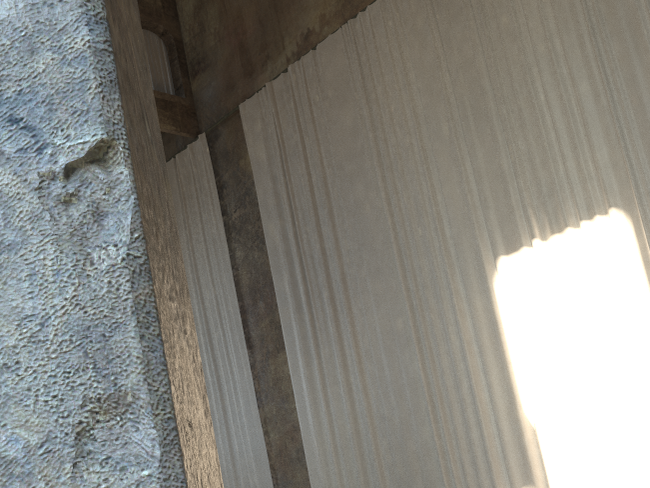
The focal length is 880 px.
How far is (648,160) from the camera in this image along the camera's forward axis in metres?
9.88

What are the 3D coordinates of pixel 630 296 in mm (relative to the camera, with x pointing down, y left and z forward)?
(585, -3451, 9834)

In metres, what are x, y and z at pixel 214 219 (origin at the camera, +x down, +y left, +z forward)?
(-0.40, 1.90, 15.39)

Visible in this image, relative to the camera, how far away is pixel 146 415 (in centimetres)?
89

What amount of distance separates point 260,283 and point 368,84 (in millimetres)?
3746

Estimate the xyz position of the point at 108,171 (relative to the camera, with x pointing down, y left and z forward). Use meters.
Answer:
(-0.08, 0.24, 0.99)

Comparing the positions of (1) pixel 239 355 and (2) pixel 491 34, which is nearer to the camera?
(2) pixel 491 34

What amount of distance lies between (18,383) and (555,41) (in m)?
10.8

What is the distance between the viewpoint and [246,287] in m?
14.9

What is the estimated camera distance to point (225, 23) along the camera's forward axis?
15873mm

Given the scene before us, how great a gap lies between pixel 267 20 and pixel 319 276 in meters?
4.46

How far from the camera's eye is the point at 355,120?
519 inches

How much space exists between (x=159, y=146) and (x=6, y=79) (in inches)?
11.4

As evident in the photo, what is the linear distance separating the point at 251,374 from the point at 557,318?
5822 mm

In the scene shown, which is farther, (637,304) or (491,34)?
(491,34)

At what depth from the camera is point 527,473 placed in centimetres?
1046

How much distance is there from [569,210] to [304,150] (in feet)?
15.7

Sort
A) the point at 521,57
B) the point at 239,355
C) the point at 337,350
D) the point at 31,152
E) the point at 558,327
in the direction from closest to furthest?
1. the point at 31,152
2. the point at 558,327
3. the point at 521,57
4. the point at 337,350
5. the point at 239,355

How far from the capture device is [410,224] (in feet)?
40.0

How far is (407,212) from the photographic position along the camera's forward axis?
12252 mm

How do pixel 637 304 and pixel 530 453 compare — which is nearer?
pixel 637 304

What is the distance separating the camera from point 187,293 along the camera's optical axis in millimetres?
1219

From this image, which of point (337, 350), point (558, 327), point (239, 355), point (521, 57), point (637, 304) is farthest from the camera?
point (239, 355)
